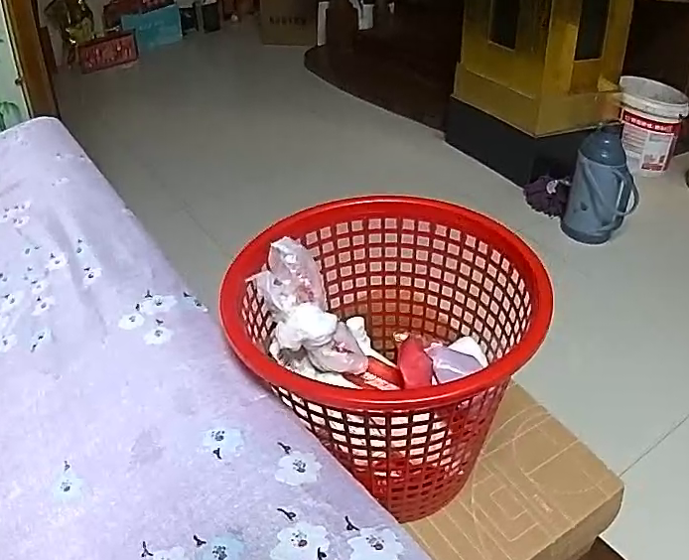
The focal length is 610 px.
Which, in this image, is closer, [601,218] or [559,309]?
[559,309]

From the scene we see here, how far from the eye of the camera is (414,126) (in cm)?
258.7

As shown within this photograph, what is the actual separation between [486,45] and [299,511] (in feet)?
6.863

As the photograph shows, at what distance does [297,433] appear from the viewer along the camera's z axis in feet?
1.061

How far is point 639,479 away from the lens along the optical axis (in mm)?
1141

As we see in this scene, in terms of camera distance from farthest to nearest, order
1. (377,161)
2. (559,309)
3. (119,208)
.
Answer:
(377,161), (559,309), (119,208)

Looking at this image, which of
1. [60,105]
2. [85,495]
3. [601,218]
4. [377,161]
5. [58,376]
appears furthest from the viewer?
[60,105]

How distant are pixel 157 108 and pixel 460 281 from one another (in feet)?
9.640

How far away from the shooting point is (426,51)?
2758mm

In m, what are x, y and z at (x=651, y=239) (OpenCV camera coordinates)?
(1.016, -0.177, 1.871)

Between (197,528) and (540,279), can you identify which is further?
(540,279)

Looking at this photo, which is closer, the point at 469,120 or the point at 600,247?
the point at 600,247

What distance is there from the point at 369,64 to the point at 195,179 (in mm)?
1209

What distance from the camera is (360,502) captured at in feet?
0.940

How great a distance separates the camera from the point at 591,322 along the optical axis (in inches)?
60.62

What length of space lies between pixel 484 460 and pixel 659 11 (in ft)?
7.751

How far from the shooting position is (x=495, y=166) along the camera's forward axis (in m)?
2.224

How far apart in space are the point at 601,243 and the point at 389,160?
871 millimetres

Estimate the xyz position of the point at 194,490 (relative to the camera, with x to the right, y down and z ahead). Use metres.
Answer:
(-0.078, 0.104, 0.290)

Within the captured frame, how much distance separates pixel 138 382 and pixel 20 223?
0.320 meters

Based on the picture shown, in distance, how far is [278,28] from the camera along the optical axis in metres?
3.741

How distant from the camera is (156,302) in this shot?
42.1 centimetres

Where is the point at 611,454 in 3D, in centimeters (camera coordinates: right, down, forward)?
(58.1, 36.1, 119.6)
